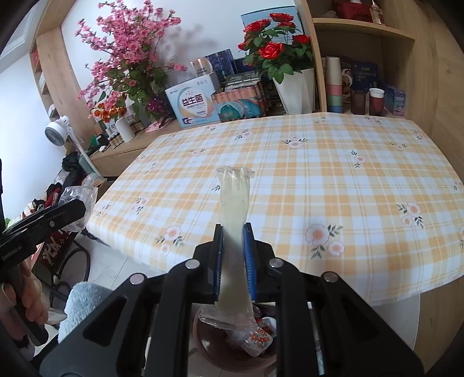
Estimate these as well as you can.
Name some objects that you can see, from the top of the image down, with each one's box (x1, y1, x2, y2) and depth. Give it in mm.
red rose plant: [238, 13, 313, 84], 410 mm
stacked paper cup: [325, 57, 343, 113], 470 mm
pink artificial flower: [173, 64, 187, 71], 815 mm
white vase: [273, 68, 315, 115], 551 mm
red paper cup: [326, 84, 342, 96], 506 mm
white vase: [115, 117, 135, 142], 1089 mm
clear plastic bag: [199, 166, 256, 331], 96 mm

